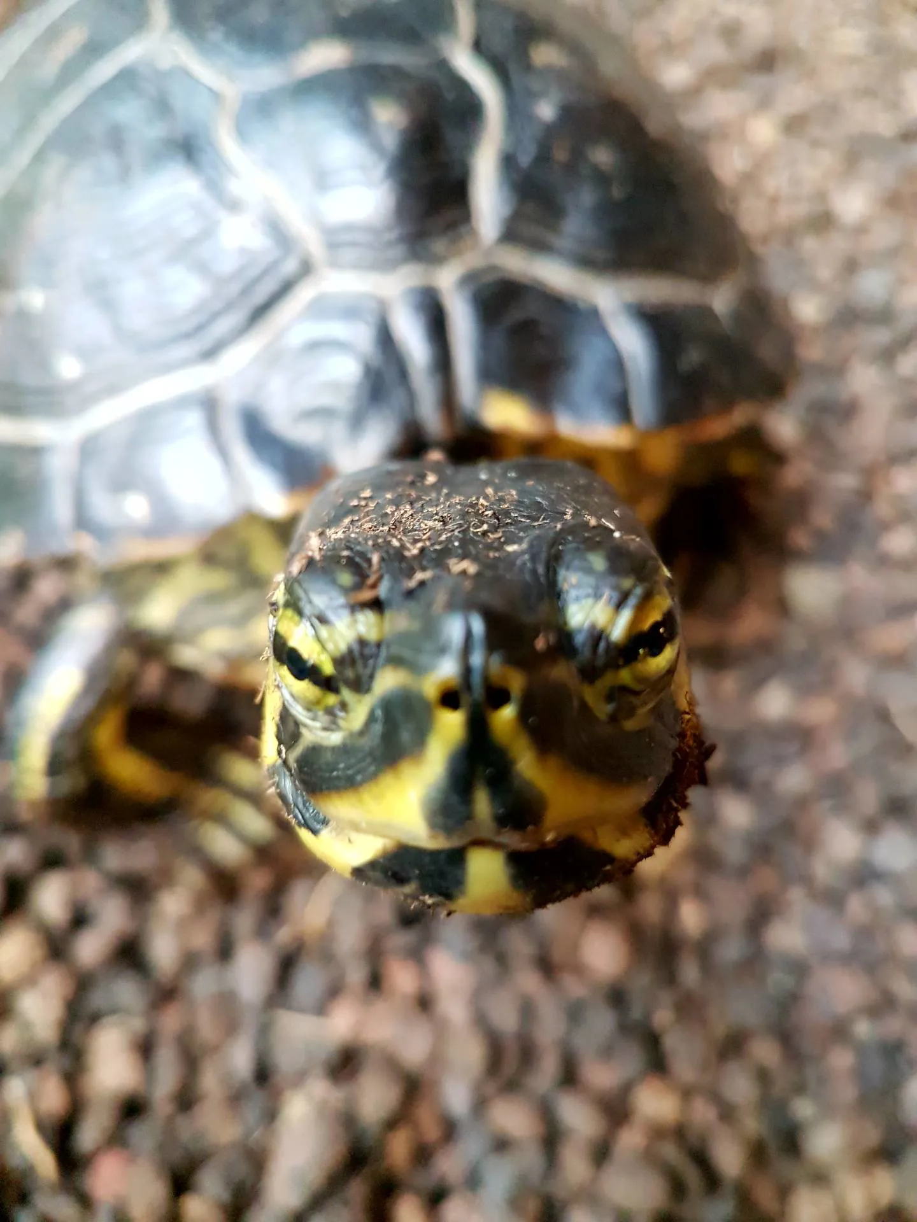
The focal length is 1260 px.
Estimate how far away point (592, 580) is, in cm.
7.9
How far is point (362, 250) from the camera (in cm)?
12.2
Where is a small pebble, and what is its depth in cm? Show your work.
Position in the image: (305, 1146)
Endpoints: (285, 1208), (326, 1082)
Apparent size = sqrt((326 - 285)^2 + (1208 - 1082)^2) = 133 px
Actual size ≈ 1.2 cm
Distance from the camera = focal length * actual size / apparent size = 1260 * 1.2 / 133 = 11.4 cm
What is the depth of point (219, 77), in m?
0.129
